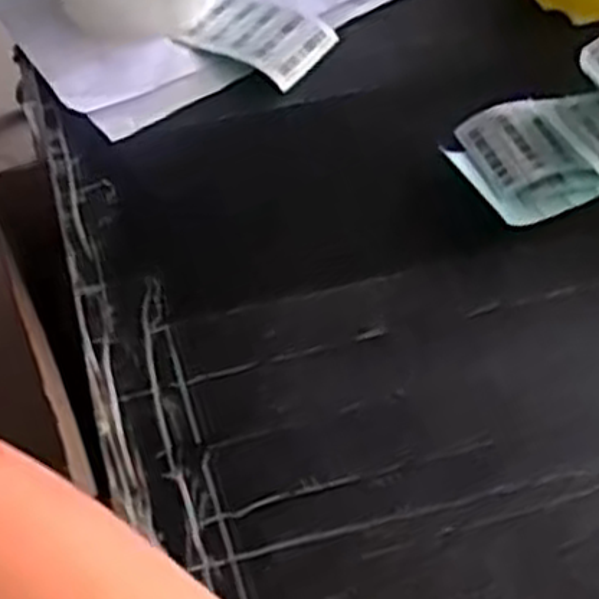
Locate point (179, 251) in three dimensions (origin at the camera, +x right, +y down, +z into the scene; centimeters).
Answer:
(-7.5, -3.0, 63.8)

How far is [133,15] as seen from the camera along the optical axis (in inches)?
29.97

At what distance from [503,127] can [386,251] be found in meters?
0.132

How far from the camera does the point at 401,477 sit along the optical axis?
55.4cm

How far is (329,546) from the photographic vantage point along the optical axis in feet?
1.750

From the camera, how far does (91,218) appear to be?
2.146ft

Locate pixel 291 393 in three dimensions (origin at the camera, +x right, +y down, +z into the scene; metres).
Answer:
(-0.005, 0.051, 0.580)

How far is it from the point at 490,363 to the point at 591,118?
8.16 inches

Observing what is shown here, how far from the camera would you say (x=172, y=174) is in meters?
0.682

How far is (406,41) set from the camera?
751 mm

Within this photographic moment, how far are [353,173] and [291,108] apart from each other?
85 mm

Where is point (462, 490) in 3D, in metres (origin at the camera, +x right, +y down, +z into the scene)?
(0.084, 0.098, 0.552)

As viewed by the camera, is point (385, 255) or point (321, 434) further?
point (385, 255)

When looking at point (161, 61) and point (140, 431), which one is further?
point (161, 61)

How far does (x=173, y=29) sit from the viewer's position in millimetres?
770

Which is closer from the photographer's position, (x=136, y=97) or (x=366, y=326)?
(x=366, y=326)

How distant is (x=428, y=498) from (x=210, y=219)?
22.2 centimetres

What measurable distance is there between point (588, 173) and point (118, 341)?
31.6 centimetres

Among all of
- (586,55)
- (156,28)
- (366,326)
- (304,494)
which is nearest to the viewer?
(304,494)

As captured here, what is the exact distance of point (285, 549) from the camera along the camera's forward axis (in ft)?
1.745

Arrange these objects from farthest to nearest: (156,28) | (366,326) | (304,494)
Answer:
(156,28) → (366,326) → (304,494)

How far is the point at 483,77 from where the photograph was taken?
0.722 meters

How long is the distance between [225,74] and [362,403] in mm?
283
